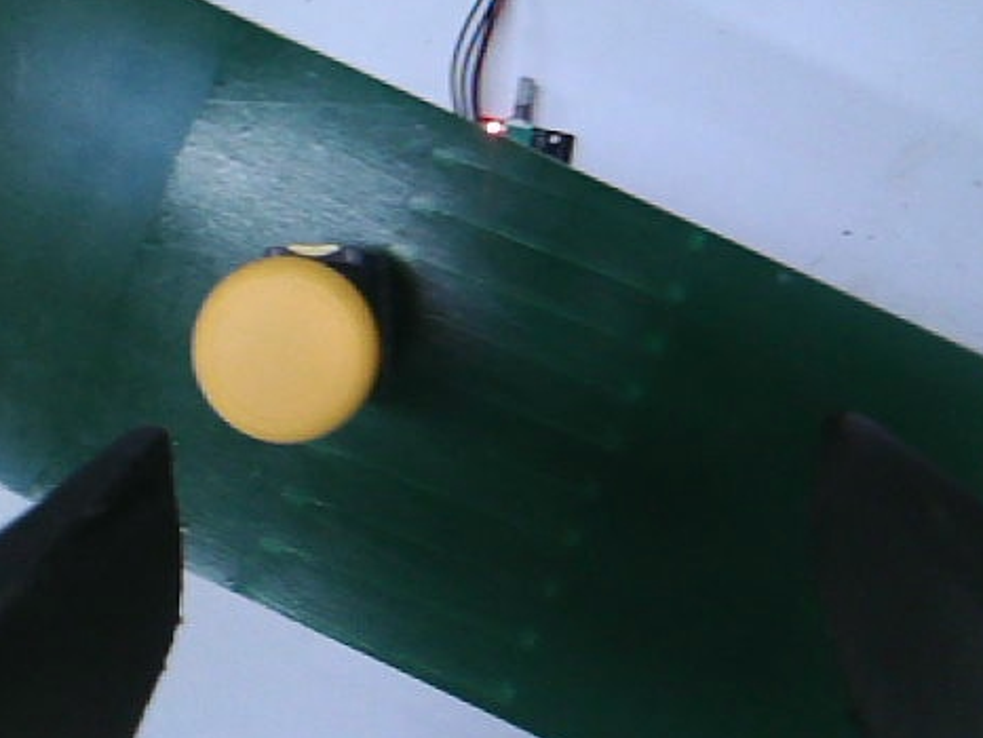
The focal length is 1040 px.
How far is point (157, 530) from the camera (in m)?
0.10
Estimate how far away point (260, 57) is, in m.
0.29
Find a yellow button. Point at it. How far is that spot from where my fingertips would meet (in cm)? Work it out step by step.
Where the fingertips would meet: pixel (520, 502), depth: about 11.7 cm
Yellow button: pixel (285, 346), depth: about 18.9 cm
Forward = object depth - fingertip depth = 18.9 - 11.7 = 7.2 cm
Right of the fingertips: about -4.1 cm
Down from the fingertips: about -0.8 cm
Total distance = sqrt(forward^2 + right^2 + down^2) = sqrt(7.2^2 + (-4.1)^2 + (-0.8)^2) = 8.3 cm
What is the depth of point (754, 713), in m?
0.29
